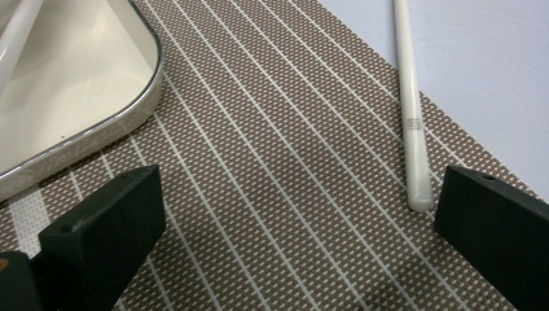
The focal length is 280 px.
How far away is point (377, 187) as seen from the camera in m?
0.105

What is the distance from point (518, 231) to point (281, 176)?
6.9 centimetres

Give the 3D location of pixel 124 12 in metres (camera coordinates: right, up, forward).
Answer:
(-0.072, 0.069, 0.135)

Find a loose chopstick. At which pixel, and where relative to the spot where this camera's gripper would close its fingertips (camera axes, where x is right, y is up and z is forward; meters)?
[412,110], offset (0.048, 0.026, 0.003)

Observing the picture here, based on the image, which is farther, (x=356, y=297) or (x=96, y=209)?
(x=356, y=297)

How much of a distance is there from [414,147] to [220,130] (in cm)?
7.7

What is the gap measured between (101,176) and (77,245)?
0.063m

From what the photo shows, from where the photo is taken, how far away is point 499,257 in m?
0.067

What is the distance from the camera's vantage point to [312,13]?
0.480 ft

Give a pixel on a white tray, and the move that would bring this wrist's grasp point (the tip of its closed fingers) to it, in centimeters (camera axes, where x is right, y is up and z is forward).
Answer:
(70, 91), offset (-10.0, 3.6, 1.1)

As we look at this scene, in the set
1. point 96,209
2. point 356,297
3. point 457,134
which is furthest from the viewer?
point 457,134

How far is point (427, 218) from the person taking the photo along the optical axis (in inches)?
3.91

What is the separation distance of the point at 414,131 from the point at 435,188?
23 millimetres

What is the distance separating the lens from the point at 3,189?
9.5 centimetres

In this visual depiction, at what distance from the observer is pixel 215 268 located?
0.093m

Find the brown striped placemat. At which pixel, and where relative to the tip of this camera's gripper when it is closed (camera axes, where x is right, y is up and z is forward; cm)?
[279, 149], offset (-0.8, 1.0, -0.1)

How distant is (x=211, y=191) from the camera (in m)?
0.105

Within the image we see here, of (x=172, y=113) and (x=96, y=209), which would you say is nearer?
(x=96, y=209)

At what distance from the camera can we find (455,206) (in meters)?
0.079

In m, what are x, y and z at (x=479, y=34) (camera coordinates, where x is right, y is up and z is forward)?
(0.102, 0.061, 0.139)
